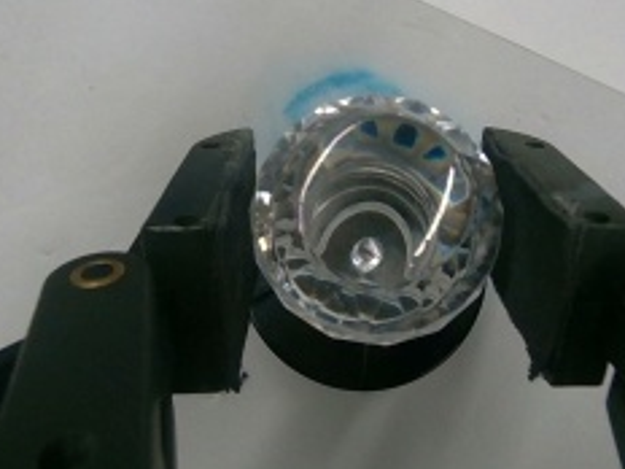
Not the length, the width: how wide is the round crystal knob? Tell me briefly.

The estimated width of the round crystal knob is 0.041 m.

